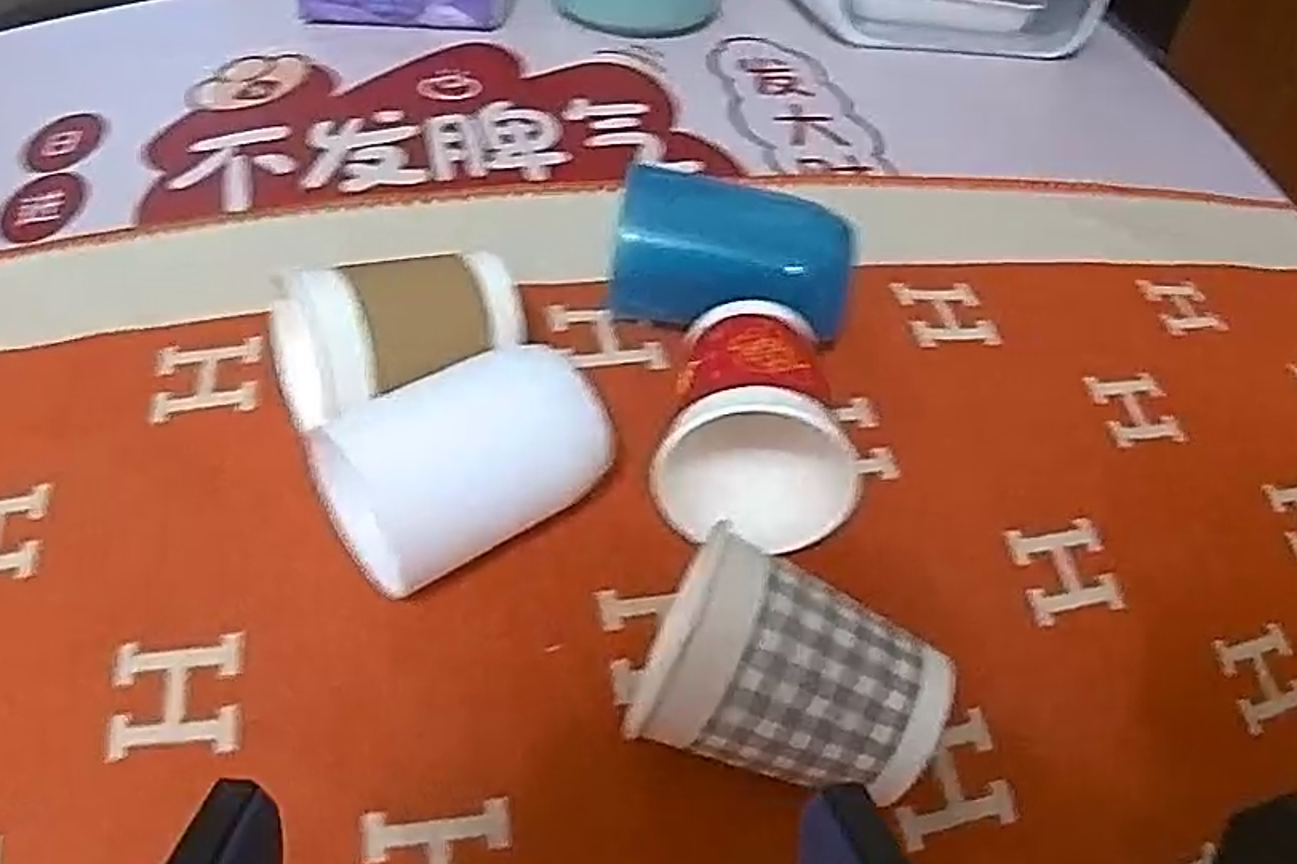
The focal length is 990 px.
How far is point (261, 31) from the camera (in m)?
0.60
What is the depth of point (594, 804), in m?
0.31
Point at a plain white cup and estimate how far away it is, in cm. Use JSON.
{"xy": [466, 474], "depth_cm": 32.6}
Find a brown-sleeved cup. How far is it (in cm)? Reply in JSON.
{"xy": [395, 322], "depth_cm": 35.1}
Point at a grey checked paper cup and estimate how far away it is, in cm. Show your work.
Location: (794, 682)
Edges: (761, 776), (837, 589)
Apparent span = sqrt((837 - 761)^2 + (776 - 589)^2) = 202 px
True span: about 6.1 cm
Distance from the camera = focal length * true span / apparent span = 990 * 6.1 / 202 = 29.9 cm
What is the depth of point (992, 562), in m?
0.37
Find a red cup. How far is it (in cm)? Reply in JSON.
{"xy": [755, 444], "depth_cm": 33.8}
